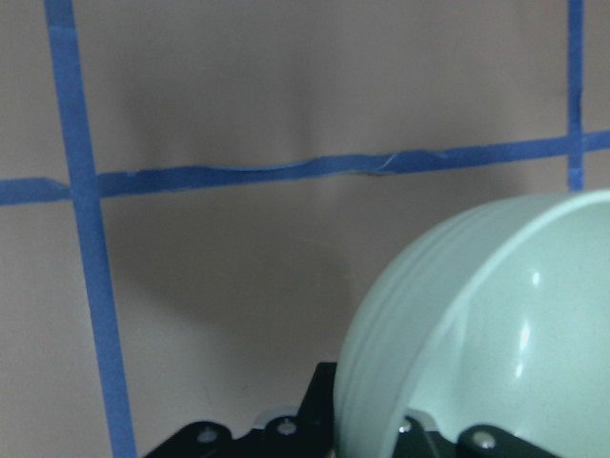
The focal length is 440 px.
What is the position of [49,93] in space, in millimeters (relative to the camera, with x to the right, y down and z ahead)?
(-100, -53, 171)

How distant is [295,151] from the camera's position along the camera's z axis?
19.8 centimetres

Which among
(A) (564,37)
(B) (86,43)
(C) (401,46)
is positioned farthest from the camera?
(A) (564,37)

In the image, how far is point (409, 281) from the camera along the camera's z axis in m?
0.117

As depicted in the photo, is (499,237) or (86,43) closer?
(499,237)

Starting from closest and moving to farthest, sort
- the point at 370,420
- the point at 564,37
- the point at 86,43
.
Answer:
the point at 370,420
the point at 86,43
the point at 564,37

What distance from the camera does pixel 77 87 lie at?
17.3 centimetres

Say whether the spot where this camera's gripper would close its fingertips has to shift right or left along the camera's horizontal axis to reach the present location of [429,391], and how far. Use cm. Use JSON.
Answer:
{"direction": "right", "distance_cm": 3.4}

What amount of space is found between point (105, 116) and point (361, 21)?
0.117 metres

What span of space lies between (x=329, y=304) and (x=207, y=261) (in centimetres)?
6.0

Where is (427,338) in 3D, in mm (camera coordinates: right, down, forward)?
(27, 24, 98)

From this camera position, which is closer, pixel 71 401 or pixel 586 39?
pixel 71 401

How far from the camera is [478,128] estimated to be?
22.0 centimetres

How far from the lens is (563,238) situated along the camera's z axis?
0.484 ft

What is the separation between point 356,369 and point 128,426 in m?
0.132

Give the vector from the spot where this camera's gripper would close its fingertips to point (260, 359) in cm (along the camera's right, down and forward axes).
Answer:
(-3.4, 0.2, 4.5)

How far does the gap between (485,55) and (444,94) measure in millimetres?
29

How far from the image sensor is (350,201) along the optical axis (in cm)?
20.7

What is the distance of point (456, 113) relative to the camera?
215mm

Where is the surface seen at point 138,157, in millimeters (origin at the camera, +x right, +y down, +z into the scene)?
(-69, -30, 182)

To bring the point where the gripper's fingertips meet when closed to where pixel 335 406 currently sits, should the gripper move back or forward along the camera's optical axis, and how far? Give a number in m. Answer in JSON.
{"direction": "back", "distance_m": 0.040}

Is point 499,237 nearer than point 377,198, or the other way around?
point 499,237

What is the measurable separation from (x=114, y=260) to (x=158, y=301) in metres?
0.025

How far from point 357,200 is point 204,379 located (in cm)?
10.8

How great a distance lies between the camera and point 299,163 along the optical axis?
19.9 centimetres

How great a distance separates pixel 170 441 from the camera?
0.348ft

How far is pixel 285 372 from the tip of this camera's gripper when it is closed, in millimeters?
54
